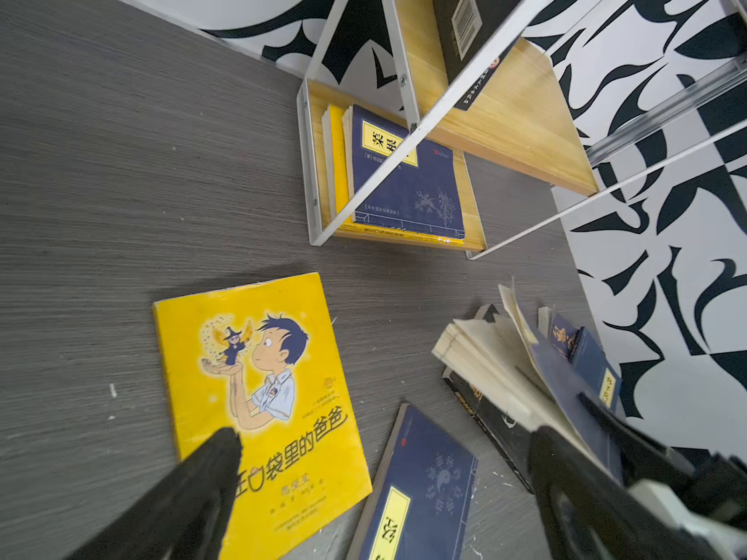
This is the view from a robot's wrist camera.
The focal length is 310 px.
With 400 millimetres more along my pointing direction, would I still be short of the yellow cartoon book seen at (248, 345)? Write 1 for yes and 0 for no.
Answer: 0
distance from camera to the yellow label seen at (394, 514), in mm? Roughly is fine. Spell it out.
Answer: Three hundred seventeen millimetres.
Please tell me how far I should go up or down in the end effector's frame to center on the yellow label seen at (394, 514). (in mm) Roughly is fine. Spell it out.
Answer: Down by two hundred sixty-three millimetres.
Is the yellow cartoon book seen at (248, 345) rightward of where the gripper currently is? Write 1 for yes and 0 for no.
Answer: 0
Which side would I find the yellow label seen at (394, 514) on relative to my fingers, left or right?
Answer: Right.
